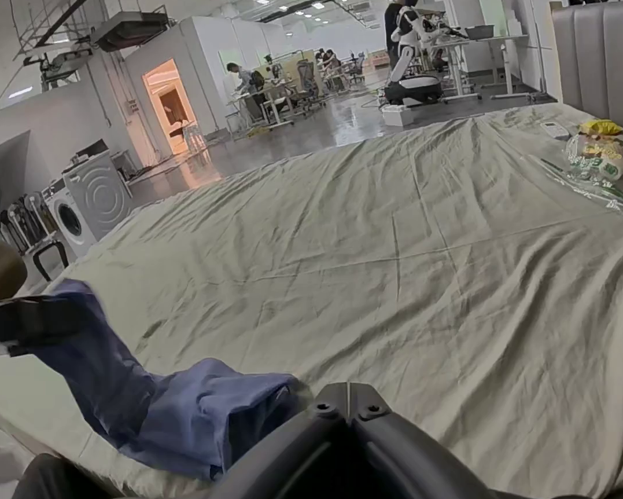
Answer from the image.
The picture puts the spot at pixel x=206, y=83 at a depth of 6.50 m.
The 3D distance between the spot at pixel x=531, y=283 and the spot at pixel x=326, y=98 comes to 6.74 m.
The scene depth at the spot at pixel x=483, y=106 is 2.98 m.
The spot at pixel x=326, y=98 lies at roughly 6.30 m from the camera.
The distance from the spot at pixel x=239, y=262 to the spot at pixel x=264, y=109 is 6.12 m.
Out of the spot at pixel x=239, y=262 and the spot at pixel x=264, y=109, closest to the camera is the spot at pixel x=239, y=262.
